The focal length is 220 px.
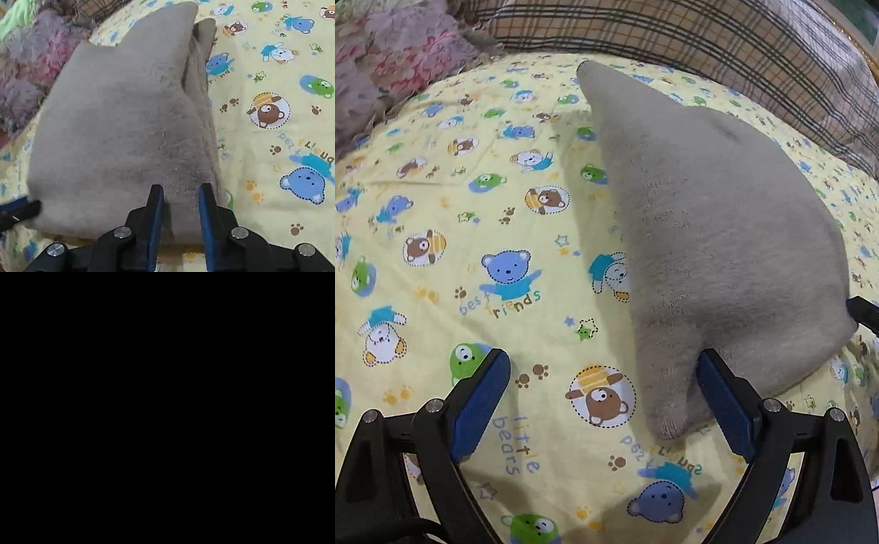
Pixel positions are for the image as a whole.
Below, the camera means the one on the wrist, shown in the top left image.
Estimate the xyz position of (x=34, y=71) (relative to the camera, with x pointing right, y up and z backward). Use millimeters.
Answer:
(-376, 180, -524)

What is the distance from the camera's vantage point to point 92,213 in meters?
0.147

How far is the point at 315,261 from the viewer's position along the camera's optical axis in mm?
55

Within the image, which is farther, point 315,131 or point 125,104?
point 125,104

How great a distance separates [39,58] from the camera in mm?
531

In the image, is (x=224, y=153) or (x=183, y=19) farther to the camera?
(x=183, y=19)

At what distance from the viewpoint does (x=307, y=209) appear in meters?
0.097

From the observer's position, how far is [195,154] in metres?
0.127

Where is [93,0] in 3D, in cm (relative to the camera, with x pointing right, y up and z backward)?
(-21.6, 38.1, -51.9)

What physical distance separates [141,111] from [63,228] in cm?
11.9

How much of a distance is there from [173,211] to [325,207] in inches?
3.33

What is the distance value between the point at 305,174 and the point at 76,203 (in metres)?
0.163

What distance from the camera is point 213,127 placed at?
163 millimetres

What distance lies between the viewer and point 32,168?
198mm

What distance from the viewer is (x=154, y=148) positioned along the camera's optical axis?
13.5cm

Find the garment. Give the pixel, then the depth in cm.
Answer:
(119, 127), 15.1 cm

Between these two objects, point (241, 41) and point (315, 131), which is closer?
point (315, 131)

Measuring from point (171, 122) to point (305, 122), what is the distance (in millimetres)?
89
